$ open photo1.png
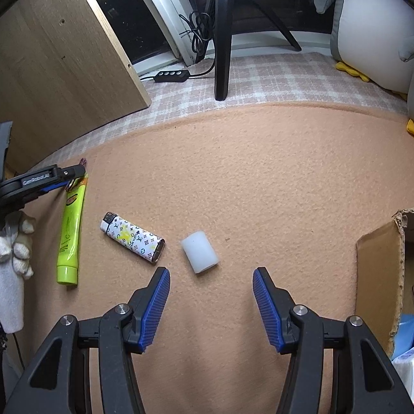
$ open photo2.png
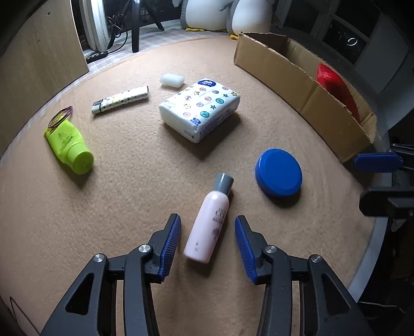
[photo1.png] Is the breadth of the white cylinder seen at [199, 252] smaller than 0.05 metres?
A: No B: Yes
B
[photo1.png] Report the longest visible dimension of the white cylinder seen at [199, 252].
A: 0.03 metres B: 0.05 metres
A
